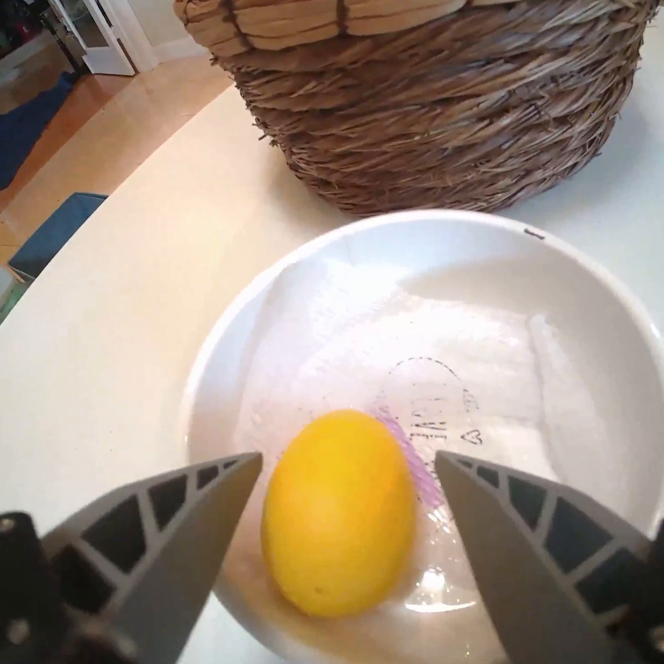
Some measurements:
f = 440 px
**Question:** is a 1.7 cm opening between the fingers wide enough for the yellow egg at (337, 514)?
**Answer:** No

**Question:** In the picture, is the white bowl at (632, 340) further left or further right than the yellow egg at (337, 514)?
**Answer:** Right

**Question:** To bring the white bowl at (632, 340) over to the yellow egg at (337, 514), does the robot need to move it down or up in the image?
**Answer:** Down

